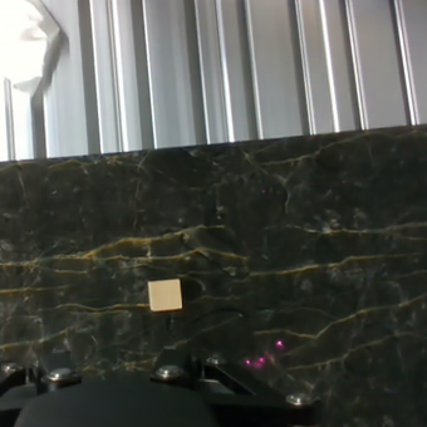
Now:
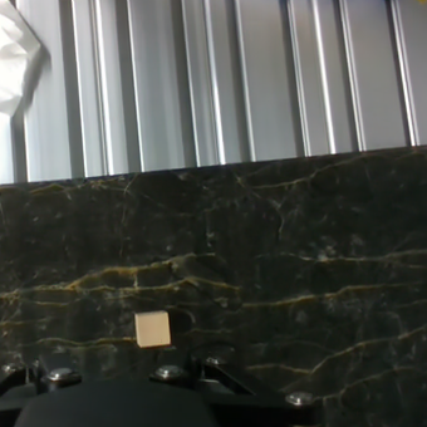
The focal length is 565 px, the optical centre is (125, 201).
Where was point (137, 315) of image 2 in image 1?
[150, 283]
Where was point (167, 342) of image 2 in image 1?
[179, 306]
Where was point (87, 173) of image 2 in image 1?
[103, 150]
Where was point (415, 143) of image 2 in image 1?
[415, 123]
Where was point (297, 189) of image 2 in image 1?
[302, 165]
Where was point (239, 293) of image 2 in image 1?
[246, 262]
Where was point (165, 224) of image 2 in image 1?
[177, 197]
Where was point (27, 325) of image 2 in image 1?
[46, 292]
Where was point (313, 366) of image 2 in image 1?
[317, 331]
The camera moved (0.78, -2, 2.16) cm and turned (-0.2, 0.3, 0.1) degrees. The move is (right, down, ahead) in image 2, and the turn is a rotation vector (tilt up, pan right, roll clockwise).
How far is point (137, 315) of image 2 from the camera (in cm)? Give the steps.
Match in image 1: (150, 283)
Lens distortion: small
With the camera's turn undone = (150, 283) rotated by (0.2, -0.3, -0.1) degrees = (147, 281)
Disparity in y = 281 - 315 = -34 px
Pixels from centre = 281 - 201 = 80 px
Depth = (focal length * move down - pixels from centre * move ahead) / disparity = (565 * (-2) - 80 * 2.16) / (-34) = (-1130 - 172.8) / (-34) = -1302.8 / (-34) = 38.3 cm
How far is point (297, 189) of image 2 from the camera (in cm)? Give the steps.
Match in image 1: (302, 165)
Lens distortion: small
With the camera's turn undone = (302, 165) rotated by (0.2, -0.3, -0.1) degrees = (299, 163)
Disparity in y = 163 - 189 = -26 px
Pixels from centre = 163 - 201 = -38 px
Depth = (focal length * move down - pixels from centre * move ahead) / disparity = (565 * (-2) - (-38) * 2.16) / (-26) = (-1130 - (-82.08)) / (-26) = -1047.92 / (-26) = 40.3 cm
